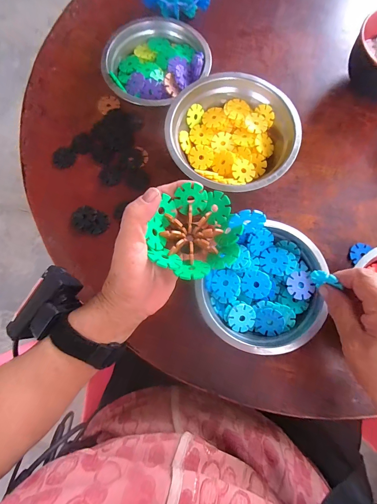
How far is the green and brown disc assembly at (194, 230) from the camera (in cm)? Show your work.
Endpoints: (189, 181), (188, 280)
Physical size ≈ 9.1 cm
Apparent size = √((189 - 188)² + (280 - 181)²) = 99 px
Focal length ≈ 270 px
Distance from the camera = focal length × physical size / apparent size = 270 × 9.1 / 99 = 24.8 cm
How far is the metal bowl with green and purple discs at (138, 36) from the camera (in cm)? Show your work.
Endpoints: (100, 62), (212, 62)
Physical size ≈ 15.5 cm
Apparent size = 212 - 100 = 112 px
Distance from the camera = focal length × physical size / apparent size = 270 × 15.5 / 112 = 37.4 cm
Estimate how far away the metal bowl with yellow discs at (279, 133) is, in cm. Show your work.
Endpoints: (163, 131), (302, 131)
Physical size ≈ 18.1 cm
Apparent size = 302 - 163 = 139 px
Distance from the camera = focal length × physical size / apparent size = 270 × 18.1 / 139 = 35.2 cm
